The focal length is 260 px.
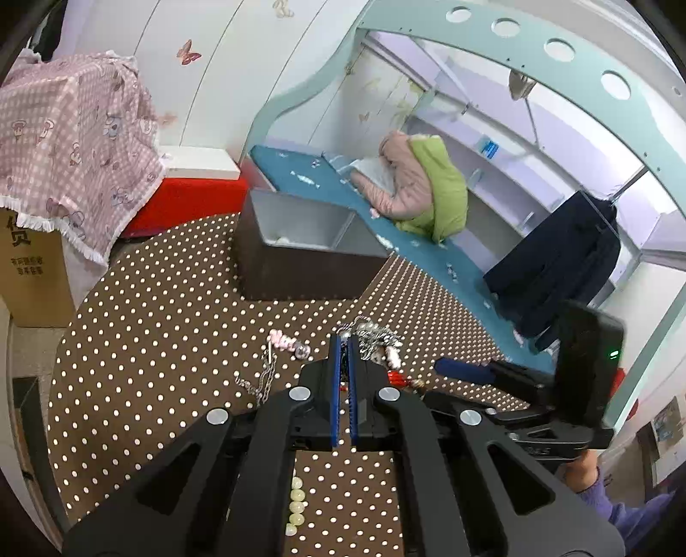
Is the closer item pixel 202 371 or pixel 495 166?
pixel 202 371

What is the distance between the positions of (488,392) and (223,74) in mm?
1513

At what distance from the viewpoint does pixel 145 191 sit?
0.796 m

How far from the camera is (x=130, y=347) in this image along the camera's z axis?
0.141 meters

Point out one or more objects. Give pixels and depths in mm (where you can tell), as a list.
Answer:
- pale bead bracelet (295,506)
- dark box (300,232): 320 mm

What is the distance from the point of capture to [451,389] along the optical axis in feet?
0.883

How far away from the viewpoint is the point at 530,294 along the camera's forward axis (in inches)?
42.13

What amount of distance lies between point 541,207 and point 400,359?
158.2cm

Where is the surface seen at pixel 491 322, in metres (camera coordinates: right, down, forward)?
(0.720, 0.225, 1.117)

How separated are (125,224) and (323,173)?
1.091 metres

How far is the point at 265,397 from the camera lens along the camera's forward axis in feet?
0.569

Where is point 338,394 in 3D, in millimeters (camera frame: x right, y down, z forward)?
(-1, 40, 83)

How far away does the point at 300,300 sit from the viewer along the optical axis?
0.868 feet

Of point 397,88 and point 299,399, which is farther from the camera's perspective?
point 397,88

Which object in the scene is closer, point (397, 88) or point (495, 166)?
point (495, 166)

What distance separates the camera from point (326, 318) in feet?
0.873

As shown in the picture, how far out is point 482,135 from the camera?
1456mm

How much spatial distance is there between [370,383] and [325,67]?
1.613 m
